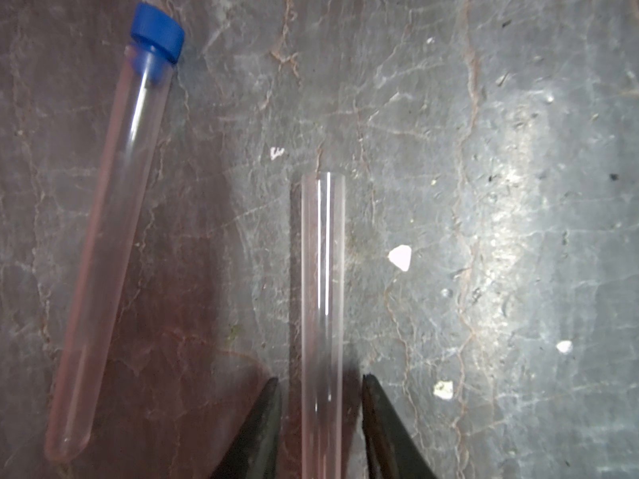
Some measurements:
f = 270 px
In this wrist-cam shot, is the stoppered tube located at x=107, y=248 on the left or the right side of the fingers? left
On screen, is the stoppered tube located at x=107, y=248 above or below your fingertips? Above
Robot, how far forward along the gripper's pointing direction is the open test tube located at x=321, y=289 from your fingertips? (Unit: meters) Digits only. 0.020
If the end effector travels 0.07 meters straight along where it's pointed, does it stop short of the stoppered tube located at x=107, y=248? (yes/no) No
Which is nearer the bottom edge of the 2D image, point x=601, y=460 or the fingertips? Point x=601, y=460
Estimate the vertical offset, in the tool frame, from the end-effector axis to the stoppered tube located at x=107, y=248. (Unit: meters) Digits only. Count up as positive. 0.034
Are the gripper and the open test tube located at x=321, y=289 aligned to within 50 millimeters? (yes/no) Yes
